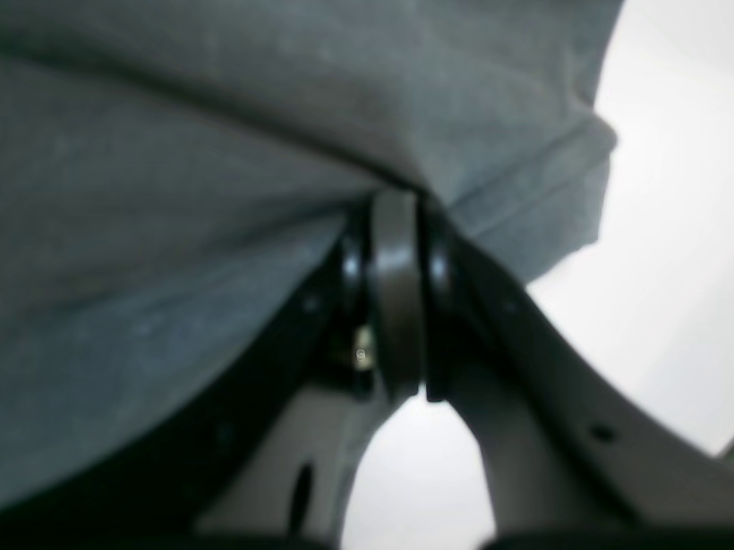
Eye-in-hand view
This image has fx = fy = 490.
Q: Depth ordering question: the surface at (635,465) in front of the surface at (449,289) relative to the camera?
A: Yes.
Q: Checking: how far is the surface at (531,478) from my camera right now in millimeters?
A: ~65 millimetres.
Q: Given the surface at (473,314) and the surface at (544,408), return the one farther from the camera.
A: The surface at (473,314).
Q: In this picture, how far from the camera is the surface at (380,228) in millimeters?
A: ~96 millimetres.
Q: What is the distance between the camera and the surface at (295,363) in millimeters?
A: ~72 millimetres.
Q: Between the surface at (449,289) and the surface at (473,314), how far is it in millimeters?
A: ~10 millimetres.
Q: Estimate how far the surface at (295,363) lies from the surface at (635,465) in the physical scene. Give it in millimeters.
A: ~45 millimetres.
